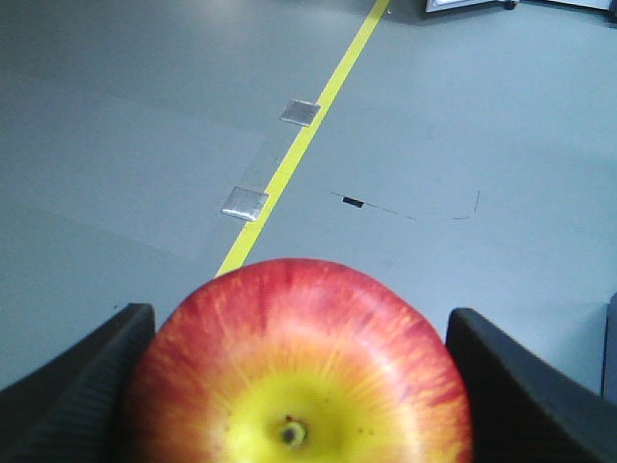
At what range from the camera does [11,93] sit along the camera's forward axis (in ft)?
6.213

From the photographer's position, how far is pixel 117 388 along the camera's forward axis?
100 millimetres

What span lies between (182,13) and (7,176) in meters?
1.035

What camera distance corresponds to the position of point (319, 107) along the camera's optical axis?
175.1 centimetres

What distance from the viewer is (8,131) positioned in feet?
5.807

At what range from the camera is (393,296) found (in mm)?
113

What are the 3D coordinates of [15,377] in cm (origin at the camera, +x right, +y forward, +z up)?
(-73.0, 124.8, -36.2)

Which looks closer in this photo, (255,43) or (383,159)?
(383,159)

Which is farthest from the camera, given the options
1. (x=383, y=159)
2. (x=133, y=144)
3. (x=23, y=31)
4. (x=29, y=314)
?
(x=23, y=31)

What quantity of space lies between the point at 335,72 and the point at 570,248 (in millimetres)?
1016

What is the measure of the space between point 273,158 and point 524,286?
842mm

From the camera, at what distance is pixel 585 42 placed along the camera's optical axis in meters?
1.872

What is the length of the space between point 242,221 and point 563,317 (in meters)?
0.898

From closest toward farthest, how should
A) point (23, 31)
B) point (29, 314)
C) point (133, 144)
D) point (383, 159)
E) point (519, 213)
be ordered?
point (29, 314)
point (519, 213)
point (383, 159)
point (133, 144)
point (23, 31)

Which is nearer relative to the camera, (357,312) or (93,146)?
(357,312)

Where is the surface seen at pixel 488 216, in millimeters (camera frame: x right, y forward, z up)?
(519, 1444, 44)

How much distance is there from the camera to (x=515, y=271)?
4.381ft

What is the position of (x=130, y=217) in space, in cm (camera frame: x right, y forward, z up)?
(-54.5, 151.7, 4.3)

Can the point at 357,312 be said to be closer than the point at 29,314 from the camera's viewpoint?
Yes

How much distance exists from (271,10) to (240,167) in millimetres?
917

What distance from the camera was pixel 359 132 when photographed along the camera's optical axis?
5.483 feet

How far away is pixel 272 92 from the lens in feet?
5.966

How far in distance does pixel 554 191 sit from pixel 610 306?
1.268 feet
